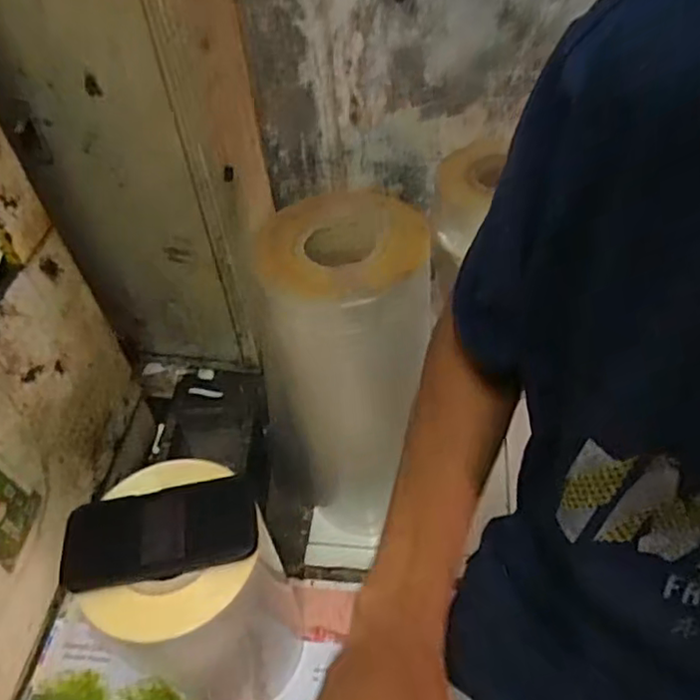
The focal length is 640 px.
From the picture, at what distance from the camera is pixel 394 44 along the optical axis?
1.022m

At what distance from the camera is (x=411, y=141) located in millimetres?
1127

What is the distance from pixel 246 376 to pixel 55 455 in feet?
1.431

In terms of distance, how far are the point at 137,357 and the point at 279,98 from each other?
0.550 meters

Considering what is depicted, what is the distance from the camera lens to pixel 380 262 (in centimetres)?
66.2

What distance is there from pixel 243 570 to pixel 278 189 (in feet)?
2.767

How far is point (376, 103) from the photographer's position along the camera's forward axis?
3.581 ft

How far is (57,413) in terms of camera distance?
2.737 feet

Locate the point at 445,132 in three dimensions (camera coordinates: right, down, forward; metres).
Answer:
(0.165, -0.379, 1.108)

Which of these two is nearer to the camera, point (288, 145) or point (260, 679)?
point (260, 679)

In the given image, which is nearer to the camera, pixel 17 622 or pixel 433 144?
pixel 17 622

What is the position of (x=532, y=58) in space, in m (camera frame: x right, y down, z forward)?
(0.279, -0.445, 0.972)

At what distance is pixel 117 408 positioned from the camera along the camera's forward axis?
99.5cm

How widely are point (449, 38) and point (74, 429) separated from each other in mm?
806

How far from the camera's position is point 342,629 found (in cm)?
78.4

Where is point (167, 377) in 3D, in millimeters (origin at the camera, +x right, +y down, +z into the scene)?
(-357, 53, 1243)

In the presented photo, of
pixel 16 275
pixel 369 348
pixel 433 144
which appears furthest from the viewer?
pixel 433 144

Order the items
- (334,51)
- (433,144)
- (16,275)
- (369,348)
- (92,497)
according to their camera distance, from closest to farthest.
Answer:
(369,348), (16,275), (92,497), (334,51), (433,144)

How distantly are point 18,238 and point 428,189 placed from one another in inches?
28.26

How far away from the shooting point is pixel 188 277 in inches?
43.78

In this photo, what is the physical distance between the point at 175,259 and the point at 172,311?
0.435ft

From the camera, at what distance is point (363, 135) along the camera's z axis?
1.136m
